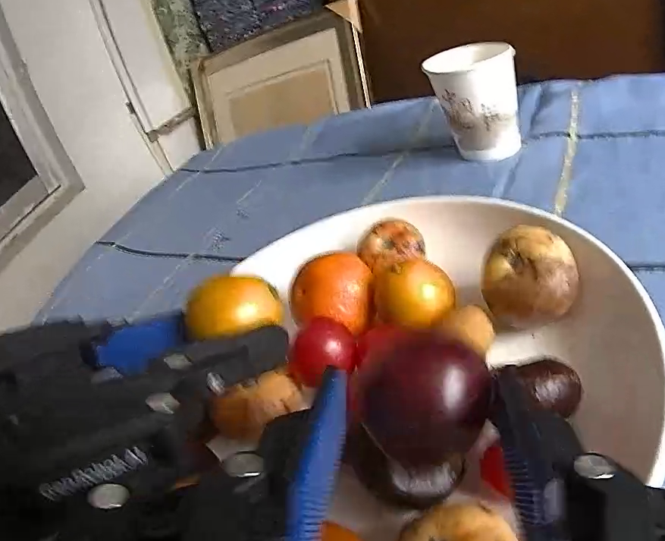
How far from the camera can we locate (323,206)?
1.313 feet

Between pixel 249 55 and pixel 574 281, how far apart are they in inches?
55.20

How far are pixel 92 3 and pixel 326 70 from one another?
836 millimetres

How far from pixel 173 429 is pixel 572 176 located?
30.2 centimetres

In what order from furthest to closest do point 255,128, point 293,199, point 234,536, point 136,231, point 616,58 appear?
point 255,128
point 616,58
point 136,231
point 293,199
point 234,536

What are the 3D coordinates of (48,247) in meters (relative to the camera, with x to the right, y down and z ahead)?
(-0.854, -0.060, 1.203)

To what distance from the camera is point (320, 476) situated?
84mm

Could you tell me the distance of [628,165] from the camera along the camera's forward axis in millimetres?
279

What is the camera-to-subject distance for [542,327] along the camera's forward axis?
199mm

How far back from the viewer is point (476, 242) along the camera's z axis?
0.815 feet

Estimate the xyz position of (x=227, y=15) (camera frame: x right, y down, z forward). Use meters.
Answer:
(-0.405, -0.875, 1.439)

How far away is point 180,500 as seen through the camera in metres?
0.075

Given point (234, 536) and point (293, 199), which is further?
point (293, 199)

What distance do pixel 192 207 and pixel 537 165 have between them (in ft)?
1.246

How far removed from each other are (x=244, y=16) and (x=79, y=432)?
161.4 centimetres

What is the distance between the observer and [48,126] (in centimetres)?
118.5

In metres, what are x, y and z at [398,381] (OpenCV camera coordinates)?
(0.016, 0.027, 0.112)

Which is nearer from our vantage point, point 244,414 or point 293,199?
point 244,414

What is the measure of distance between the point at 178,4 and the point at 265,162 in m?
1.311

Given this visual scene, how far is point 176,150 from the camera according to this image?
61.13 inches

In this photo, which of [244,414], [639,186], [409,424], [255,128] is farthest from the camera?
[255,128]

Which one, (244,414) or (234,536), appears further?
(244,414)

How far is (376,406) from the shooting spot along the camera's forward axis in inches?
4.53
